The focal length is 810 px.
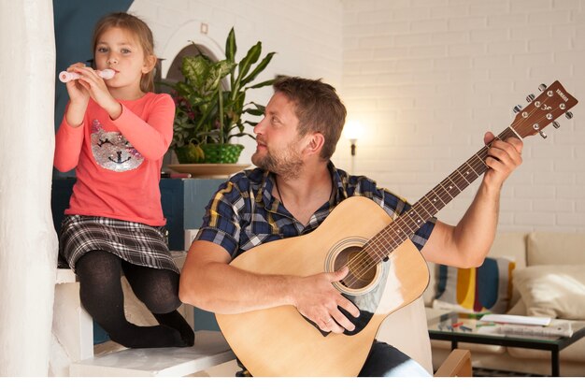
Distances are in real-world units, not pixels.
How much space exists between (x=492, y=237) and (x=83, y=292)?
1032mm

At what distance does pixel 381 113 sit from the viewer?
6270mm

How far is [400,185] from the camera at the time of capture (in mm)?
6262

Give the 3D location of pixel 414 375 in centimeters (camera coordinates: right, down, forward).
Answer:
(30, 44, 198)

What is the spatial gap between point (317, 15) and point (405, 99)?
36.6 inches

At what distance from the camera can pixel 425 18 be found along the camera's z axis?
6125 millimetres

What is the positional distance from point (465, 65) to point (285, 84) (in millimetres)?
4103

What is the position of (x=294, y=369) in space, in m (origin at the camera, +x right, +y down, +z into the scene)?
(0.01, 0.41, 1.91)

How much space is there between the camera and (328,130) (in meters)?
2.20

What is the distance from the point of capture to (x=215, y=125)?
322 cm

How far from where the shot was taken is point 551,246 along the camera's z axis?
17.5 feet

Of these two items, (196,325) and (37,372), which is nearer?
(37,372)

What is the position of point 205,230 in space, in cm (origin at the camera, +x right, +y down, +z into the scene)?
(-22, 9, 203)

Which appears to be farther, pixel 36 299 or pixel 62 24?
pixel 62 24

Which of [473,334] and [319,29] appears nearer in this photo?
[473,334]

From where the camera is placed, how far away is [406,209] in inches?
87.0

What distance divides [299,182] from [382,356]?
1.66 feet

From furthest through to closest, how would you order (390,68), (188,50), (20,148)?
(390,68)
(188,50)
(20,148)

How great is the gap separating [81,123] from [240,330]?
25.6 inches

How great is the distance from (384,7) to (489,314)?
2.79 metres

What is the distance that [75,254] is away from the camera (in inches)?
78.8

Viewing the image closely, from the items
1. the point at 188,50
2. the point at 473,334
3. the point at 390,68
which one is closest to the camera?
the point at 473,334

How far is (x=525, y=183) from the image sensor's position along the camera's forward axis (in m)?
5.88
